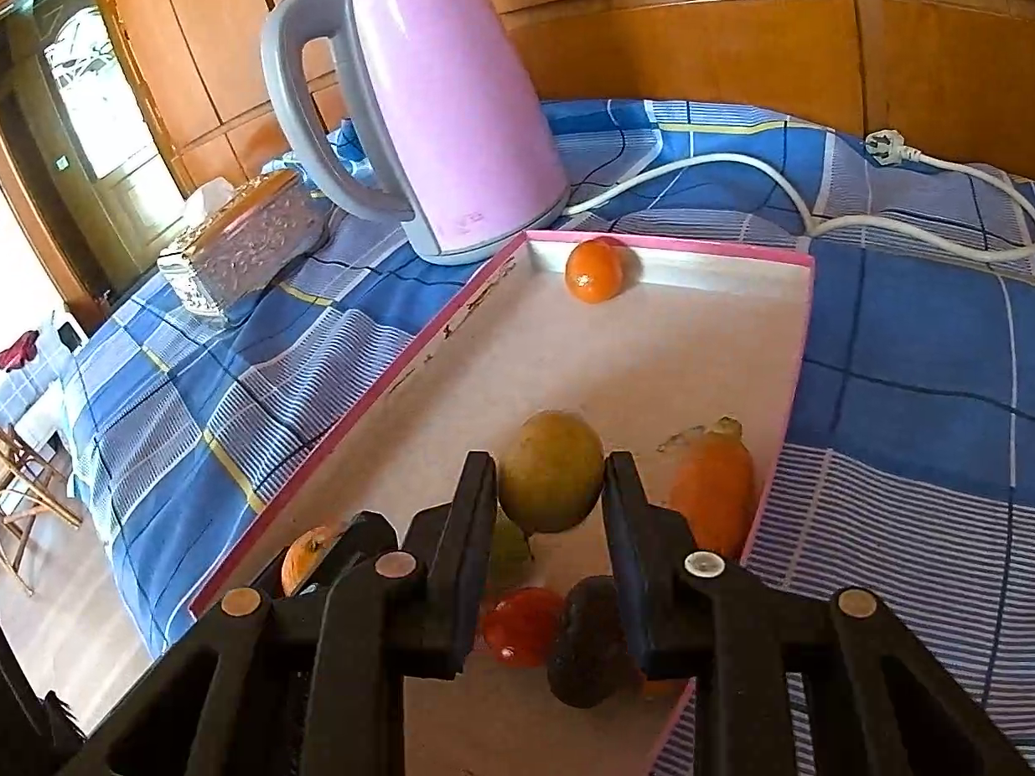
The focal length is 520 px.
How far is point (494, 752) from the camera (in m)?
0.13
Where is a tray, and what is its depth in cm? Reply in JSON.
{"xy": [701, 338], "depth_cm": 26.0}
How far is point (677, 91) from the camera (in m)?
0.45
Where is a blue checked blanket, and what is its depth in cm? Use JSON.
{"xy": [957, 471], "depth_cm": 16.2}
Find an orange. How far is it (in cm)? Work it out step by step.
Pixel: (593, 275)
Opposite edges: (594, 239), (594, 302)
Size in the image = 302 - 239 = 63 px
Real size: about 3.7 cm
Depth = focal length * real size / size in the image = 520 * 3.7 / 63 = 30.5 cm
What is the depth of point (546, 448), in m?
0.11
